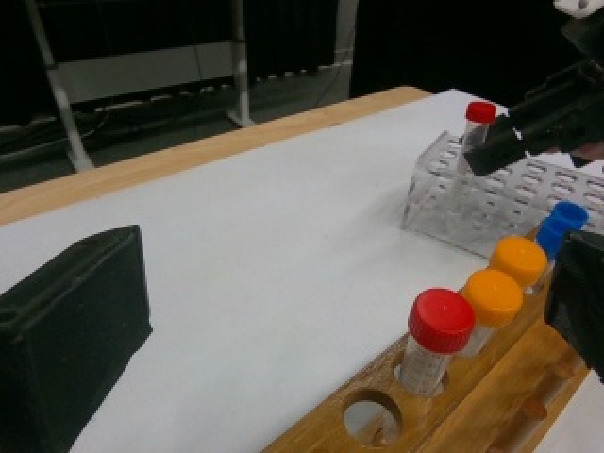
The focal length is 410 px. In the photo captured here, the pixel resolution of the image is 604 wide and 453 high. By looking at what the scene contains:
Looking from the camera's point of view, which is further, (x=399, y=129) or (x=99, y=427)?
(x=399, y=129)

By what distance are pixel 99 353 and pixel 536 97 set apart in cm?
36.0

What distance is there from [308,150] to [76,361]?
0.466 m

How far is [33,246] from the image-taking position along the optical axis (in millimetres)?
353

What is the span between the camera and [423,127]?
1.915 feet

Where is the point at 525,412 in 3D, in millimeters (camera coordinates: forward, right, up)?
(171, 95, -79)

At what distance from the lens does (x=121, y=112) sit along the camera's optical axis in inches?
83.29

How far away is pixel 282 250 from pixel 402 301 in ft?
0.367

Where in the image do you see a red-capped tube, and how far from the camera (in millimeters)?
[440,321], 134 millimeters

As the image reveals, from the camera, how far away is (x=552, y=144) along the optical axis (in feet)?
0.918

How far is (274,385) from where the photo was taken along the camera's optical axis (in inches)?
10.10

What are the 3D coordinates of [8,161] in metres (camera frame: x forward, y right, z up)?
(1.701, -1.214, 0.270)

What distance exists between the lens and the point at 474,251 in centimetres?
36.3

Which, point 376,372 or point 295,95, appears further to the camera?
point 295,95

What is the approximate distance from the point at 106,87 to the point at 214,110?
63.5 centimetres

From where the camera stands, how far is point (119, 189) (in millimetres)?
457

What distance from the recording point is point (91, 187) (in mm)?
458

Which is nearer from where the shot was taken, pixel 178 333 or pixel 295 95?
pixel 178 333
